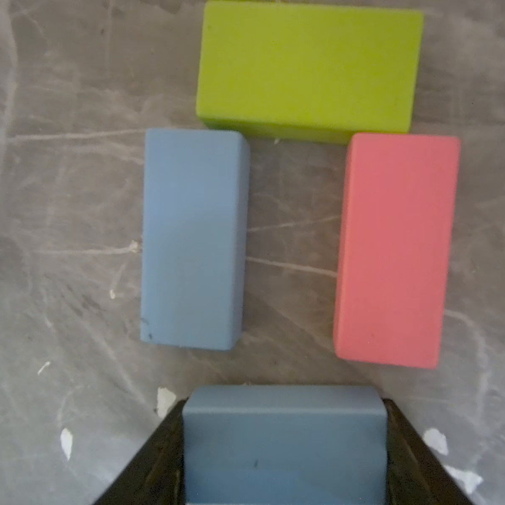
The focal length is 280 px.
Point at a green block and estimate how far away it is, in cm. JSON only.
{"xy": [306, 70], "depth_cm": 7.2}
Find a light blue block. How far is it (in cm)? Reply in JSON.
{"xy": [192, 237], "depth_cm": 7.8}
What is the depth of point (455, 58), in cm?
8.1
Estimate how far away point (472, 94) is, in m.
0.082
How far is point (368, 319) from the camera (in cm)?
7.6
